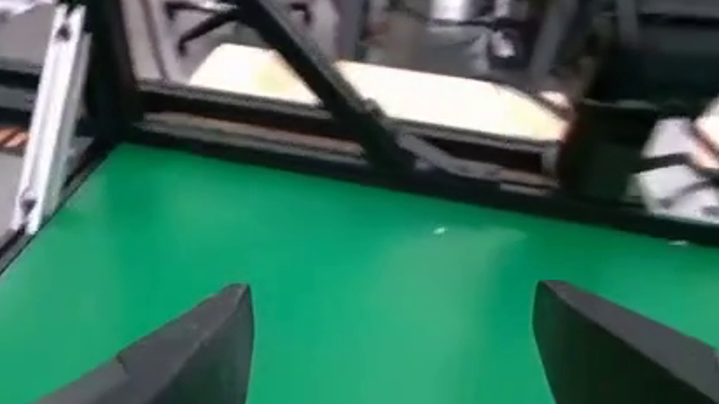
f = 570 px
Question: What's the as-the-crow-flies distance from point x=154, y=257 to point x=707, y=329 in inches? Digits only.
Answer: 13.6

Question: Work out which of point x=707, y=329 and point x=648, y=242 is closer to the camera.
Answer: point x=707, y=329

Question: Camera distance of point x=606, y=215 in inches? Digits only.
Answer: 15.9

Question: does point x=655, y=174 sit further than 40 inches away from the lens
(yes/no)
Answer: no

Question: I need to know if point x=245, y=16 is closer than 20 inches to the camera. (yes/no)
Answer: yes

